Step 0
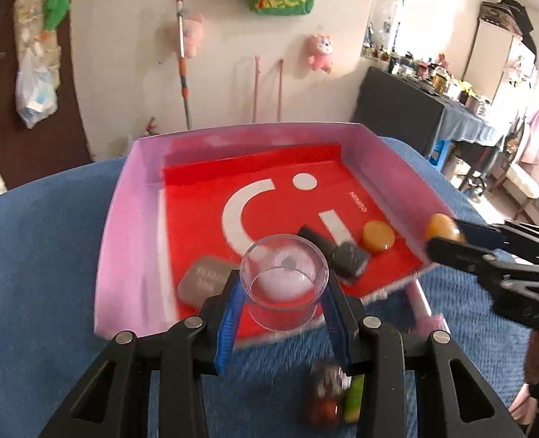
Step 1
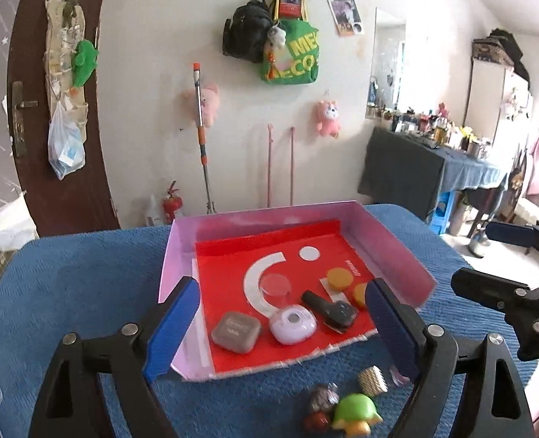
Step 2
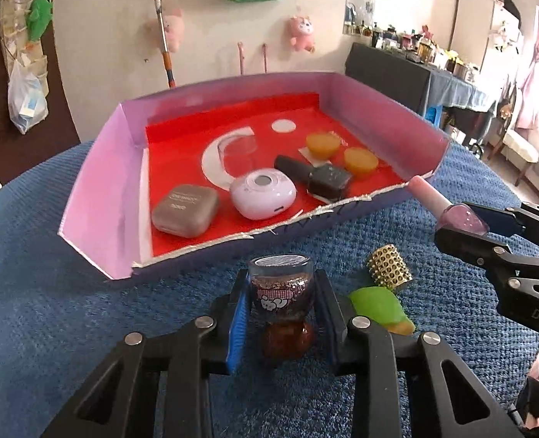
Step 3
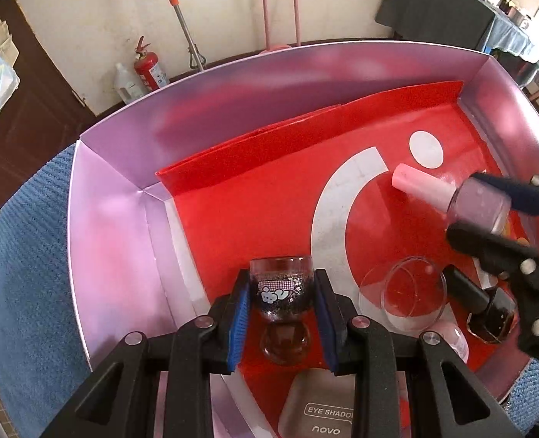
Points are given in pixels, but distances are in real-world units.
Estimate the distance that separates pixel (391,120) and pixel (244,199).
0.122 meters.
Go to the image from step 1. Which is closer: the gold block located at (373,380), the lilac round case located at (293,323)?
The gold block.
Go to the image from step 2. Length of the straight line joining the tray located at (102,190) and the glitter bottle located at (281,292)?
0.170 meters.
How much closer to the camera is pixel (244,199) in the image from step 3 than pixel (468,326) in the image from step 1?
0.094 meters.
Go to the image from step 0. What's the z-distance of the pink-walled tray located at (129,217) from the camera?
0.197 meters.
